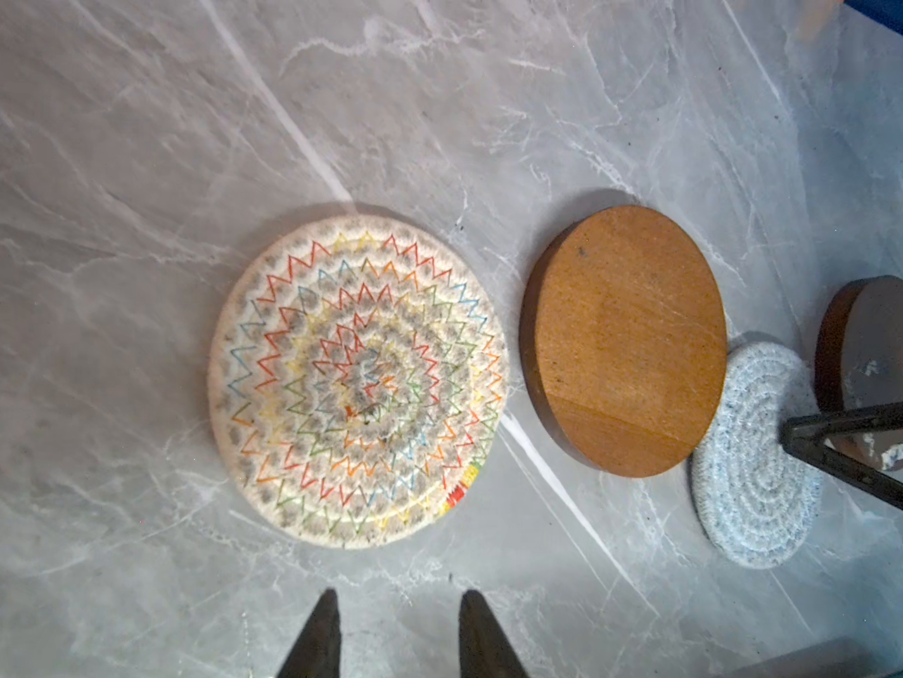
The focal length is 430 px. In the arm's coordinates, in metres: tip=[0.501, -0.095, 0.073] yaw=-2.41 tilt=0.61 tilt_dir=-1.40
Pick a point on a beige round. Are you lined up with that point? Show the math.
Beige round: at (358, 382)
Where the gripper would land if lowered straight down: (345, 545)
Gap right in the picture: about 0.004 m
Gap up in the picture: about 0.051 m
Picture right, in the arm's axes = (cos(yaw), sin(yaw)) = (cos(-2.41), sin(-2.41)) = (-0.744, -0.668)
Picture up, in the arm's axes = (-sin(yaw), cos(yaw)) = (0.668, -0.744)
Move = gap right * picture right + gap up * picture up = 0.004 * (-0.744, -0.668) + 0.051 * (0.668, -0.744) = (0.031, -0.041) m
Target = tip + move = (0.501, -0.095) + (0.031, -0.041) = (0.532, -0.136) m
Length of the move = sqrt(0.031^2 + (-0.041)^2) = 0.051 m
Lined up (within 0.02 m)? 0.051 >= 0.02, so no
